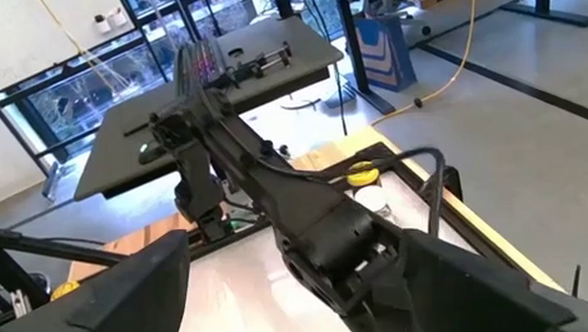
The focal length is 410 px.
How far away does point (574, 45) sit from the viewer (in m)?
2.72

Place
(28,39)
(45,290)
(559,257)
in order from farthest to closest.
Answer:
1. (28,39)
2. (559,257)
3. (45,290)

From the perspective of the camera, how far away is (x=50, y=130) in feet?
10.85

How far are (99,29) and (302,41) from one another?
2.49 m

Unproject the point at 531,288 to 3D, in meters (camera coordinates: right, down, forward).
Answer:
(0.042, 0.022, 0.075)

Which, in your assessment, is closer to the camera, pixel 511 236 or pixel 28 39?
pixel 511 236

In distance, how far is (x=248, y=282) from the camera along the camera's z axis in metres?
0.70

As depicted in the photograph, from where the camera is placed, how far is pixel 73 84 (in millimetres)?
3217

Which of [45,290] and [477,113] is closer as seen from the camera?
[45,290]

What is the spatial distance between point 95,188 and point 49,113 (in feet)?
8.92

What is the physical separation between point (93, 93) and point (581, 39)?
11.646 feet

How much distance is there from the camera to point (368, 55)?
2.96 m

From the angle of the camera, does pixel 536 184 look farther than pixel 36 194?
No

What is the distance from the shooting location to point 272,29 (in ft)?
4.50

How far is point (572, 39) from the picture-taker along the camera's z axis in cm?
280.4

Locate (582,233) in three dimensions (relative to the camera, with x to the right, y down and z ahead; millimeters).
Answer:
(1092, 259, 1628)

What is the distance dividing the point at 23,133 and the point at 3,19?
907 mm

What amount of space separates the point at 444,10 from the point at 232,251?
382.5 centimetres

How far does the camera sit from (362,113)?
2893 millimetres

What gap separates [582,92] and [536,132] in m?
0.41

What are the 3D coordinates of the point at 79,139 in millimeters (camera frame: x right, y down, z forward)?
(-1853, -228, 3375)

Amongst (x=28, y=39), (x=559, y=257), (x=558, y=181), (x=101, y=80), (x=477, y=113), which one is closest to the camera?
(x=559, y=257)

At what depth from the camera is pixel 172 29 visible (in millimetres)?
3167
